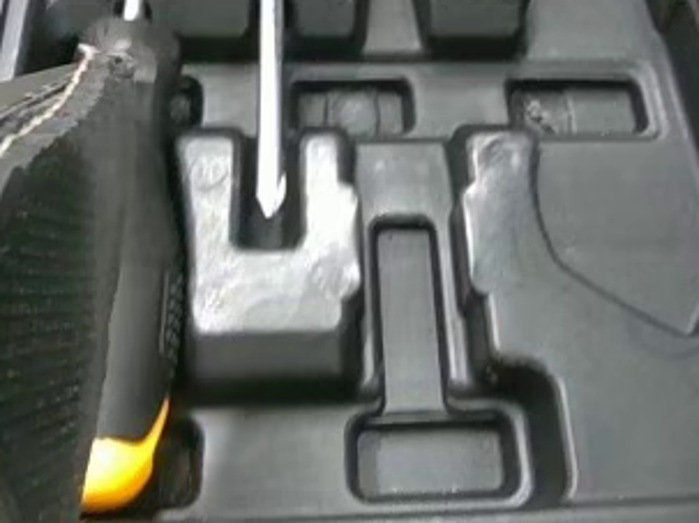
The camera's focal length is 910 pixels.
In camera coordinates, the thin screwdriver near <268, 42> has a depth of 7 inches.
Measured from the camera, pixel <524, 466> is 6 inches away.
Judging by eye, pixel <310, 388> is 6 inches from the camera.
The distance from the camera to pixel <642, 38> is 7 inches.
